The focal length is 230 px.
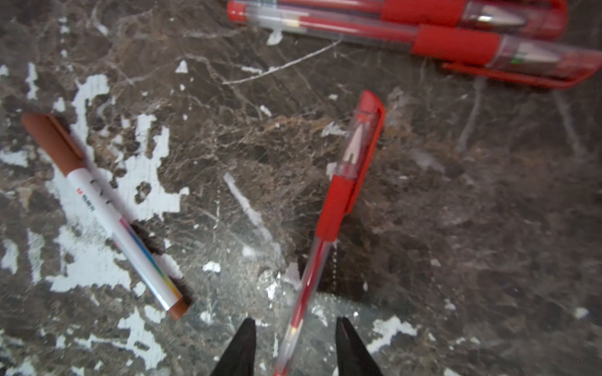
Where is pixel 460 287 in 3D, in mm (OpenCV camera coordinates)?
(75, 44, 110)

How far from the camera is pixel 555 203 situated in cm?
10.0

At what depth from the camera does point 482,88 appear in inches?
3.84

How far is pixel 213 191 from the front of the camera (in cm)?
12.3

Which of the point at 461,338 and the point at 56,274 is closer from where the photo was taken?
the point at 461,338

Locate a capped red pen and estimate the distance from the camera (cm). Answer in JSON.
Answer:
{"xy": [336, 197], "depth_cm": 10.4}

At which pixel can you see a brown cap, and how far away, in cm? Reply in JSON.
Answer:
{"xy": [51, 139], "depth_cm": 12.5}

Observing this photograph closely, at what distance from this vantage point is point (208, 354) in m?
0.14

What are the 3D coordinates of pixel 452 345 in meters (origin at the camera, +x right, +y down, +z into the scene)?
(0.074, 0.072, 0.115)

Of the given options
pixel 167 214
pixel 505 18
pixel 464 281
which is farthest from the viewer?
pixel 167 214

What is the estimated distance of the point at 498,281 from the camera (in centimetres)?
10.7

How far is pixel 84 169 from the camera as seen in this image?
128 millimetres

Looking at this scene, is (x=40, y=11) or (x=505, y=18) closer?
(x=505, y=18)

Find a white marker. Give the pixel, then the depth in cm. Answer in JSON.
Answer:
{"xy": [114, 222], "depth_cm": 12.6}

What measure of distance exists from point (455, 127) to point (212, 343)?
0.17 m

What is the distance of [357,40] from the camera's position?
0.10 m

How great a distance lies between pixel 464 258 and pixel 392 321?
0.148 ft

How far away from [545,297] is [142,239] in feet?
0.69

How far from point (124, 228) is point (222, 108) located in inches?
3.41

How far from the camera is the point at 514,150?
0.325ft
